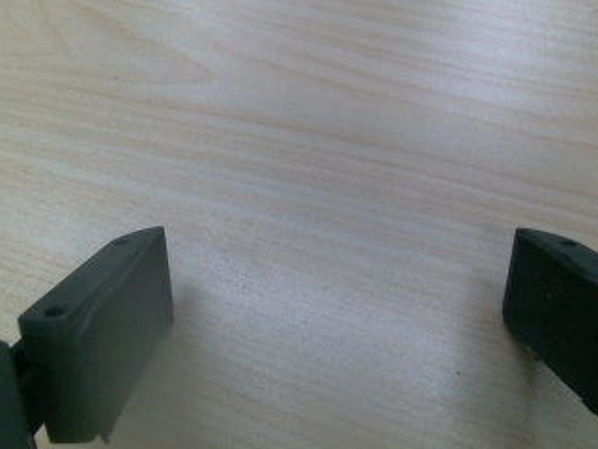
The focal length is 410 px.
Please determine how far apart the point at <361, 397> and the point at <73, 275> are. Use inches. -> It's about 2.6in.
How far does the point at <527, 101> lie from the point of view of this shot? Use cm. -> Somewhere near 13.6cm.
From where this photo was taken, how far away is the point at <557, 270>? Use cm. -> I'd estimate 7.4cm.
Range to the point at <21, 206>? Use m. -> The point at <21, 206> sits about 0.117m away.
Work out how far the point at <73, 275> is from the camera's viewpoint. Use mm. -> 68mm, roughly.
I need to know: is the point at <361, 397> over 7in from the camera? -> no
